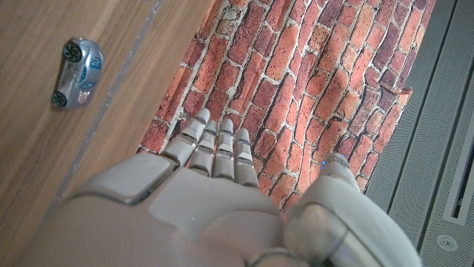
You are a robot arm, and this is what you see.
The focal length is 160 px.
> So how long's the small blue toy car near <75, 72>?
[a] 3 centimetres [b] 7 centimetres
[b] 7 centimetres
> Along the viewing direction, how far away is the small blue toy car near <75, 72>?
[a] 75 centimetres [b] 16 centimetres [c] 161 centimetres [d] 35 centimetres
[b] 16 centimetres
